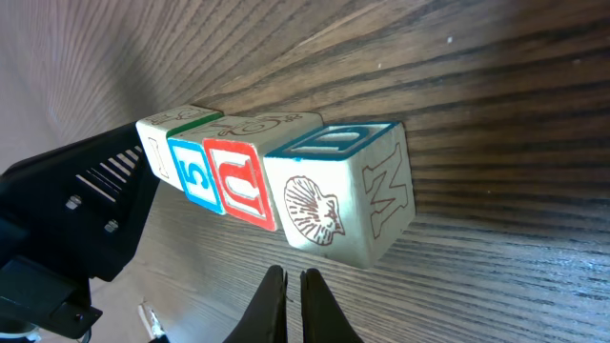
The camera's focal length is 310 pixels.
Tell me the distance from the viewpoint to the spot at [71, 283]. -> Roughly 13.6 cm from the viewpoint.
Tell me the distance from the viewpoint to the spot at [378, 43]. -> Approximately 8.2 cm.
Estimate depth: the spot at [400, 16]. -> Roughly 7.6 cm.
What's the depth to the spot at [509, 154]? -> Maybe 7.2 cm.
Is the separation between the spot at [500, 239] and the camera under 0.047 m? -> no
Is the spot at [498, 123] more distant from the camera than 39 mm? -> yes
